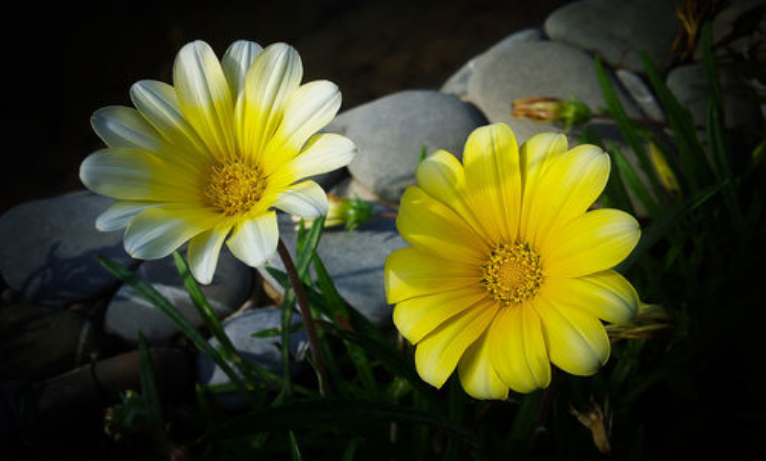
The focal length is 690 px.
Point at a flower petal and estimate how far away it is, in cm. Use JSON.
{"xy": [494, 179], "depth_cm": 19.5}
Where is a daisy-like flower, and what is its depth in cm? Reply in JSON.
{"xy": [510, 262], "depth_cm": 20.1}
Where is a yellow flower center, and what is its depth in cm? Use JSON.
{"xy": [512, 273], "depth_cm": 19.9}
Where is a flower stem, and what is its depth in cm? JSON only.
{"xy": [305, 317], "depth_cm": 20.9}
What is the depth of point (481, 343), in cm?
19.2
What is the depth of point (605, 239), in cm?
17.6
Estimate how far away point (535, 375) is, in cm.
17.8
